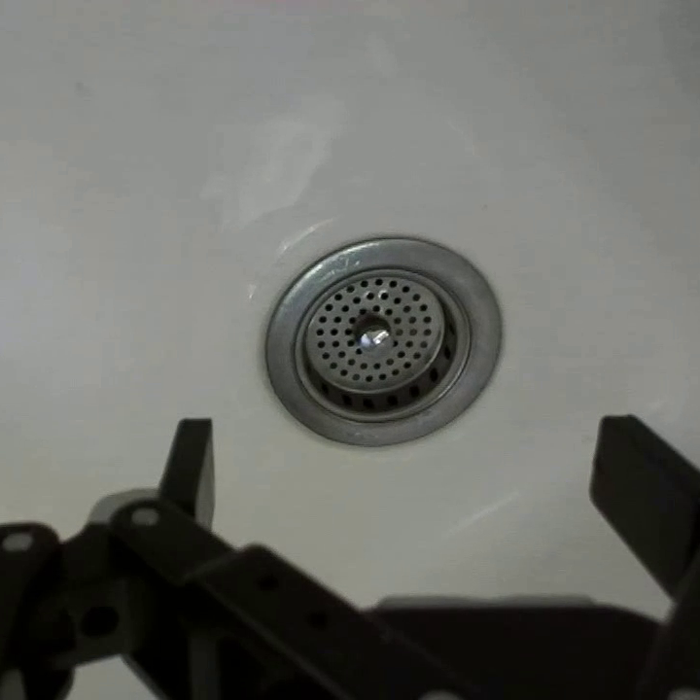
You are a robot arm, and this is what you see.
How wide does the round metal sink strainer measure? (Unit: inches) roughly 4.4 in
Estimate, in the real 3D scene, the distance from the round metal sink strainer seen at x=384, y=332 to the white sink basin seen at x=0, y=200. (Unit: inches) roughly 7.1 in
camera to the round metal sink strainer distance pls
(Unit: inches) roughly 13.4 in
